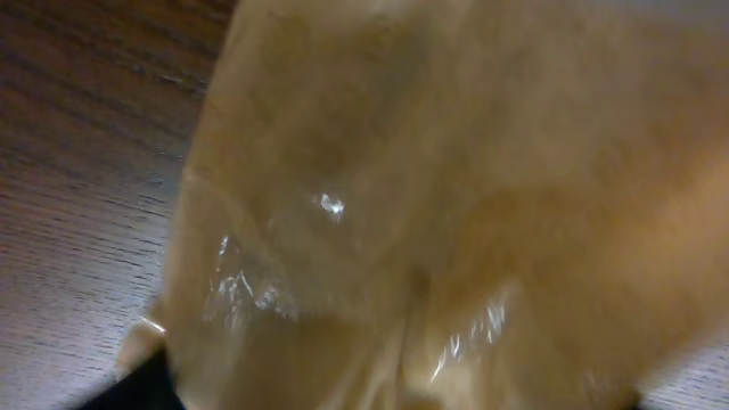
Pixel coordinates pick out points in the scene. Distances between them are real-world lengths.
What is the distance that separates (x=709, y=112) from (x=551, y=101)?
1.33 inches

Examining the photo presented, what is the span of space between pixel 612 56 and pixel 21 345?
0.569ft

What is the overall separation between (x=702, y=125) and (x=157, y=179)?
0.119 meters

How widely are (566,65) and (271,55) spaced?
58mm

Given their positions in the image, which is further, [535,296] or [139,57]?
[535,296]

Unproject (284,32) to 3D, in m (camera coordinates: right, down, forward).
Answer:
(-0.016, -0.035, 0.073)

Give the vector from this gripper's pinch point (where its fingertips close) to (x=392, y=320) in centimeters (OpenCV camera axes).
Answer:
(0.9, -0.1, 1.0)

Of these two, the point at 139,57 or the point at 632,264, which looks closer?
the point at 139,57

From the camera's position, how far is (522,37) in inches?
2.71

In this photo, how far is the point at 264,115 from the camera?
81mm

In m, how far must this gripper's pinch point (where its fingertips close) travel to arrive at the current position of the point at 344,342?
0.015

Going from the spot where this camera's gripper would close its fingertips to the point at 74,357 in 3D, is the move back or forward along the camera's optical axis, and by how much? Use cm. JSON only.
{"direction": "forward", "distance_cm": 1.7}

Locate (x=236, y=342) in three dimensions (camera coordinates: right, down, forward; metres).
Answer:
(-0.038, 0.040, 0.108)

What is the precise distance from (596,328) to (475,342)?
0.111ft

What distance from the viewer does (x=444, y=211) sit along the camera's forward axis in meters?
0.091

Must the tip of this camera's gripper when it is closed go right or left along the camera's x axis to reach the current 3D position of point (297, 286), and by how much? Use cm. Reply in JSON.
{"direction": "left", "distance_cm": 1.7}

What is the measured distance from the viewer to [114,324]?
0.106m

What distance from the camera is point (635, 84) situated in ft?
0.241

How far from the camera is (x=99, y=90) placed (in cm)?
7.6

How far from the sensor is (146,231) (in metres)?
0.091

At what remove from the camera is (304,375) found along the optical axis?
0.112 metres

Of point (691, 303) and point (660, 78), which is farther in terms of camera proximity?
point (691, 303)

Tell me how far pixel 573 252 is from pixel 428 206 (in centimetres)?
3.9

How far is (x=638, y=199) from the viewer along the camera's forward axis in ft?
0.280

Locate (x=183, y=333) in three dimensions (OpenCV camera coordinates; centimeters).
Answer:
(-5.3, 3.7, 10.7)
